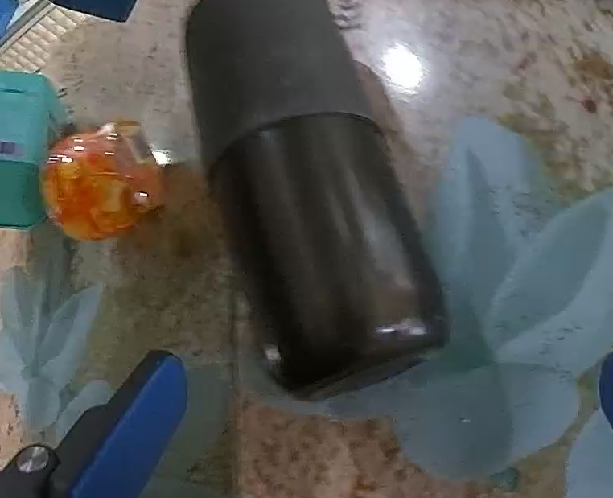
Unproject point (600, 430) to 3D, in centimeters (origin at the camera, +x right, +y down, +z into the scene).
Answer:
(10.2, 6.8, 14.6)

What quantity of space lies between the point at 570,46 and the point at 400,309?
0.148 meters

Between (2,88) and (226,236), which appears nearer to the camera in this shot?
(226,236)

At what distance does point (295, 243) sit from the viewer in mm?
154

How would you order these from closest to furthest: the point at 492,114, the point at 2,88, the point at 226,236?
the point at 226,236
the point at 492,114
the point at 2,88

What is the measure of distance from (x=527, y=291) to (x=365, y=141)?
0.083 metres

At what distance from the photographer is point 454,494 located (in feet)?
0.550

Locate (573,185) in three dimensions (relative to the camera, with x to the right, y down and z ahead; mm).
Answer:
(104, -24, 173)

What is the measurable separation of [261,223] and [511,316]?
0.099 meters

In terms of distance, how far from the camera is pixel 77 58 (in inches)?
17.22

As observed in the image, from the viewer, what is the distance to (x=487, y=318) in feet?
0.589

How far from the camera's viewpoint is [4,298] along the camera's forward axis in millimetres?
387

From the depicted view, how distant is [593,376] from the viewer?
0.501ft

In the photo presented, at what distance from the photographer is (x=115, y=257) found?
0.306m

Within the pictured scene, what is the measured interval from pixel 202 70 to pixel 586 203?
16.3cm

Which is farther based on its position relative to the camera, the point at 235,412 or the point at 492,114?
the point at 235,412

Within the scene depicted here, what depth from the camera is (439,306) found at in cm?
15.2

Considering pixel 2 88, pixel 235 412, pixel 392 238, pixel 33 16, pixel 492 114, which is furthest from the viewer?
pixel 33 16

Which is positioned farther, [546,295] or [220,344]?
[220,344]

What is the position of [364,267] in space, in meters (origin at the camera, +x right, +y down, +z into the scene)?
(0.017, 0.006, 0.148)

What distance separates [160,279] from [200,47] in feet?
0.448

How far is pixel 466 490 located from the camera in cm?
16.6

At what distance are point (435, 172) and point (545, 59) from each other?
0.074m
